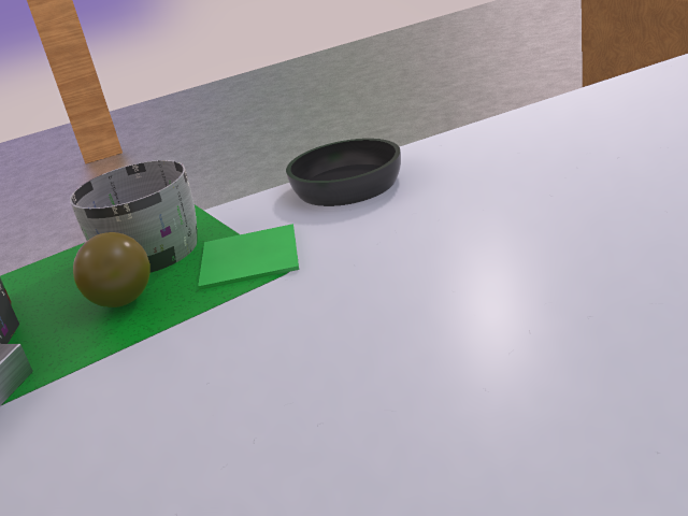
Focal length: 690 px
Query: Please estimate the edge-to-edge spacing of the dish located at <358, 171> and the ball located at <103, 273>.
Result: 6.5 inches
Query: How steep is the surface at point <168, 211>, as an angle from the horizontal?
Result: 88°
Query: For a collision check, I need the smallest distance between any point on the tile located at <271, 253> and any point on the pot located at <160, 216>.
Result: 0.3 inches
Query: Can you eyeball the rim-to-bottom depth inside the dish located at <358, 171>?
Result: 0.9 inches
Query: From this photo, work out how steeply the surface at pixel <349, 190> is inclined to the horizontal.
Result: 77°
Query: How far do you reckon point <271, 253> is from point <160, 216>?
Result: 3.8 inches
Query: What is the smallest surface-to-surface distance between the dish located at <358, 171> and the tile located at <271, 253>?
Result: 1.6 inches
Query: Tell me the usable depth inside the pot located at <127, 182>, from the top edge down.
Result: 2.6 inches
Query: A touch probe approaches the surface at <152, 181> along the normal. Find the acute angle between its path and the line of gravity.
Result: 88°
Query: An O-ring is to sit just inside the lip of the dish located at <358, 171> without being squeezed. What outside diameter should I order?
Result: 4.0 inches
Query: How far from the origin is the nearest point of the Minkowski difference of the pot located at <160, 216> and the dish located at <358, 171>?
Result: 3.7 inches
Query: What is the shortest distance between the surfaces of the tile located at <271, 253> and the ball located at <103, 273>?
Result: 1.5 inches
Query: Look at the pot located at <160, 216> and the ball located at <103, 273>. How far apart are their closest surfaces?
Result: 0.3 inches
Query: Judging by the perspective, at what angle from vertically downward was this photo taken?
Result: 62°
